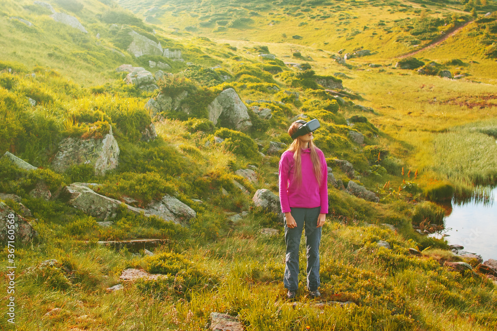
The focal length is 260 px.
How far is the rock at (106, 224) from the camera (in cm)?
587.5
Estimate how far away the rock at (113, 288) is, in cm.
416.4
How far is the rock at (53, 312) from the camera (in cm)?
341.8
